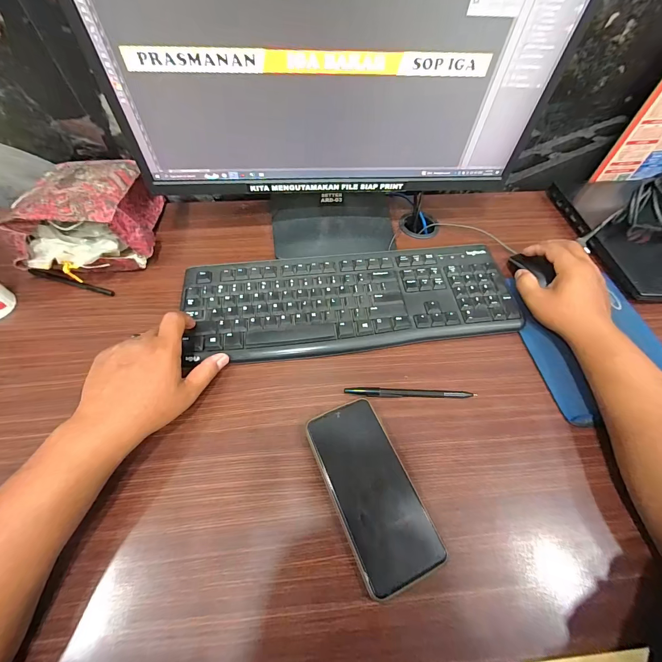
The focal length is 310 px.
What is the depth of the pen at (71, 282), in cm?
43.5
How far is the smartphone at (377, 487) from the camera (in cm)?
31.1
